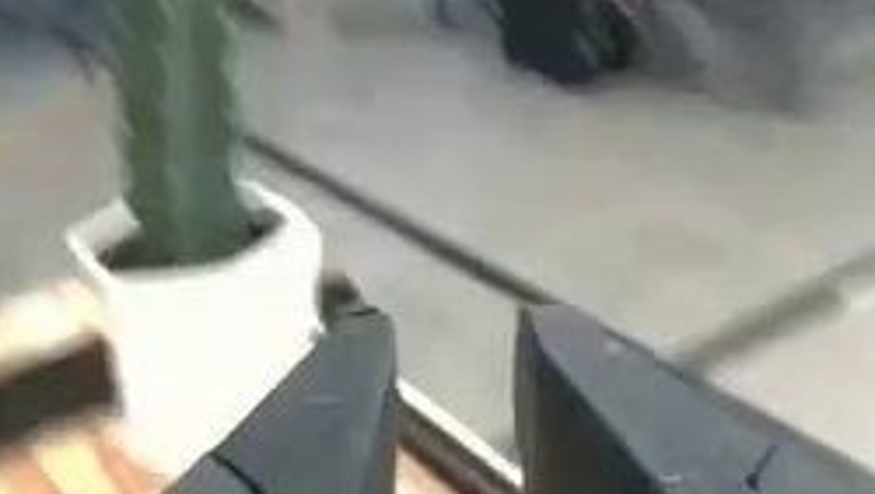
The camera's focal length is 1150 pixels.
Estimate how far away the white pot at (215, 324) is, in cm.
66.8
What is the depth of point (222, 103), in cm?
63.8
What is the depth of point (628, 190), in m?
3.02
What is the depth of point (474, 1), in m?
4.60
